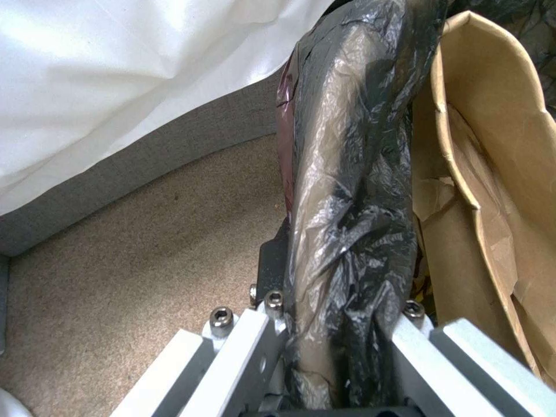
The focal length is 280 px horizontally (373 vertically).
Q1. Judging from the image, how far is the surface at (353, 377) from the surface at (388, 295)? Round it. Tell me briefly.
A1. Close to 0.02 m.

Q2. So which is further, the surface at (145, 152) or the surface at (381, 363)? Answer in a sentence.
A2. That would be the surface at (145, 152).

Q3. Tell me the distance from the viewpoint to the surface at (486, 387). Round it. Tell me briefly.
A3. 0.07 m, roughly.

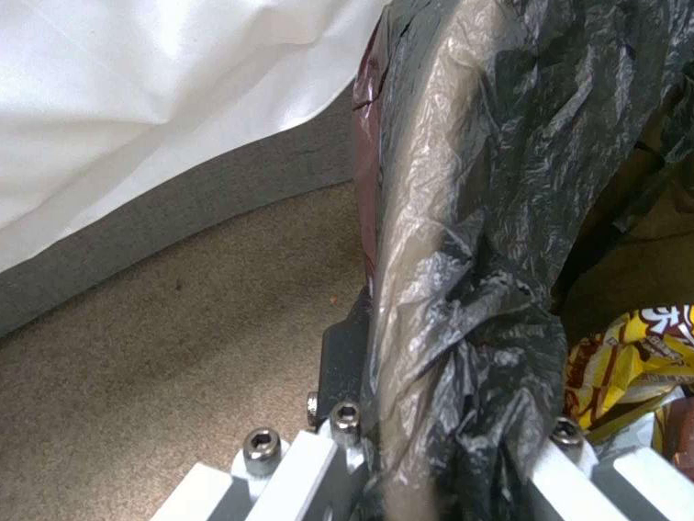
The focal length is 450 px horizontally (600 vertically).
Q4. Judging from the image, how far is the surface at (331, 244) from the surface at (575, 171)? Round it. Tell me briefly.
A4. Close to 0.41 m.

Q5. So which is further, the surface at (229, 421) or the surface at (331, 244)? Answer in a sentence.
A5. That would be the surface at (331, 244).

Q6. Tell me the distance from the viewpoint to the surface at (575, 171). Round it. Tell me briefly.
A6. 0.12 m, roughly.

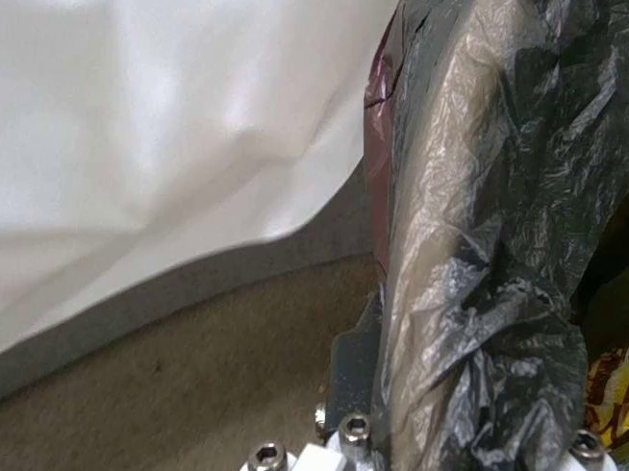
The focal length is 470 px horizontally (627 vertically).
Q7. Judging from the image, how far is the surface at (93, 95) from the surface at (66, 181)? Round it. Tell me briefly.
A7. Close to 0.04 m.

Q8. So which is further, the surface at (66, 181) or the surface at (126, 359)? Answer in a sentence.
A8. That would be the surface at (126, 359).

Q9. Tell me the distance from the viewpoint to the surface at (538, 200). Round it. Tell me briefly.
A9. 0.10 m, roughly.

